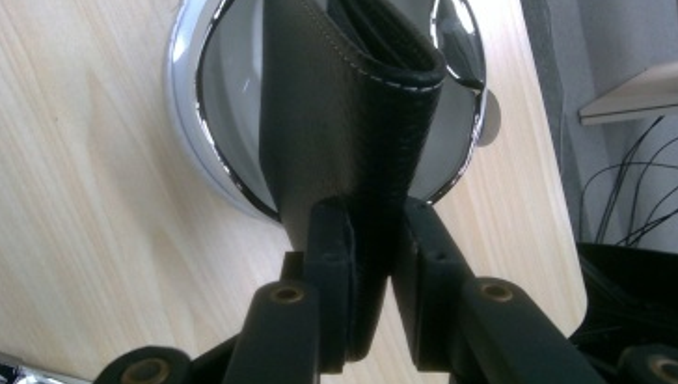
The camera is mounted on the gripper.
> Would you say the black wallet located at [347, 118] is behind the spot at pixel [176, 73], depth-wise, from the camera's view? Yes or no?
No
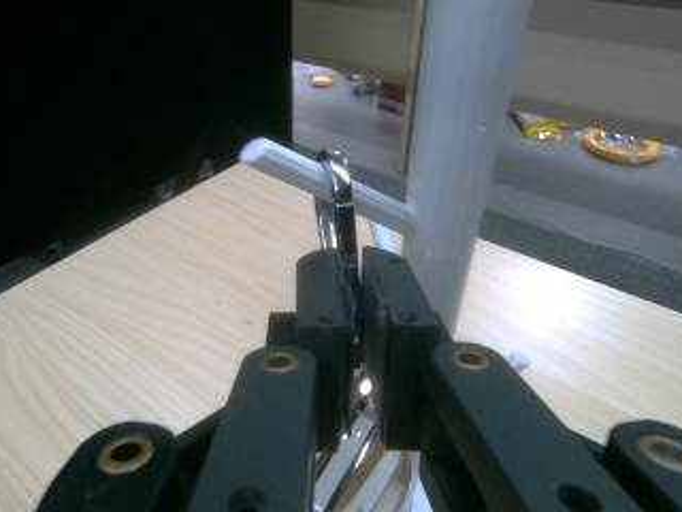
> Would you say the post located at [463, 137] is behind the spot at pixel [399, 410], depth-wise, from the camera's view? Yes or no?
Yes
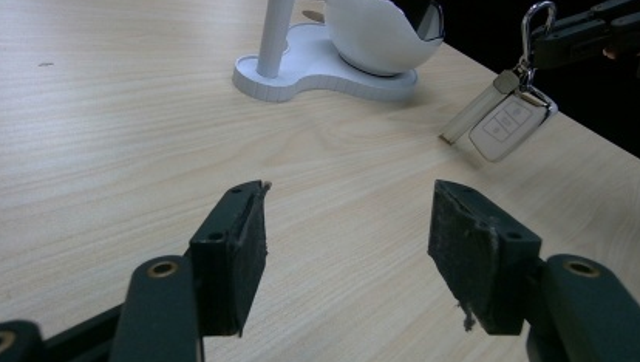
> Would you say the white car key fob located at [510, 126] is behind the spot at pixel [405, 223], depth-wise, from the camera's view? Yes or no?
Yes
